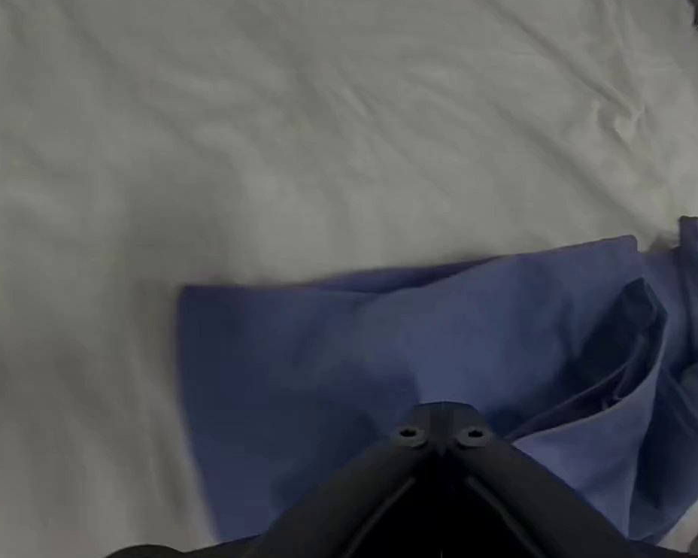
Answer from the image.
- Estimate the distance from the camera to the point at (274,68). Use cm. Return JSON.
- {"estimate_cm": 21.3}
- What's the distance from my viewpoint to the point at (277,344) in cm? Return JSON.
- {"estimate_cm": 15.4}
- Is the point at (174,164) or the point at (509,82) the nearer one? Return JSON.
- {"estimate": "point at (174,164)"}
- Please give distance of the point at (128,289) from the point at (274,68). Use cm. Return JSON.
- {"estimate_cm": 13.9}
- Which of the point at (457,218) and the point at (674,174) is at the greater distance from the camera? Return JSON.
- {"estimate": "point at (674,174)"}
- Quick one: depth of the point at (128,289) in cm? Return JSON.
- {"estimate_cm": 14.8}
